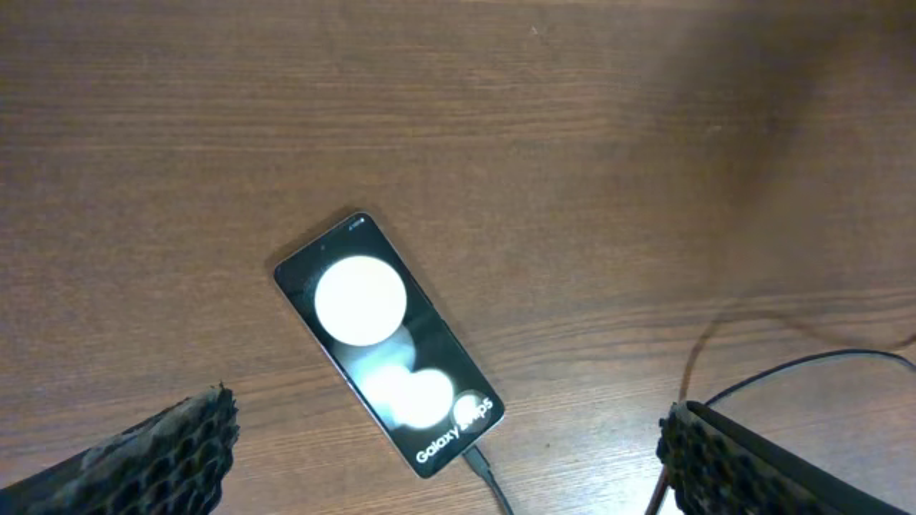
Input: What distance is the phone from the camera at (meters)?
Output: 0.292
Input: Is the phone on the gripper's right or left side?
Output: left
